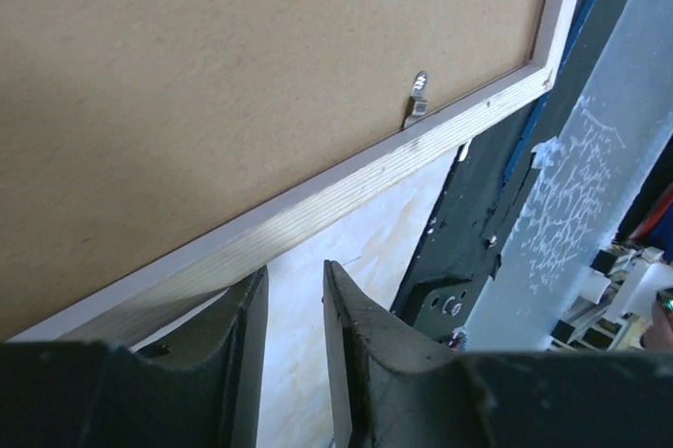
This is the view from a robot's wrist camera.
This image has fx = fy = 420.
Query: Would the gripper still be short of the small metal clip after advancing 0.09 metres in the direction it points?
Options: No | Yes
Result: No
Query: How far laterally do the gripper fingers have to travel to be aligned with the small metal clip?
Options: left by 0.05 metres | right by 0.05 metres
Result: right by 0.05 metres
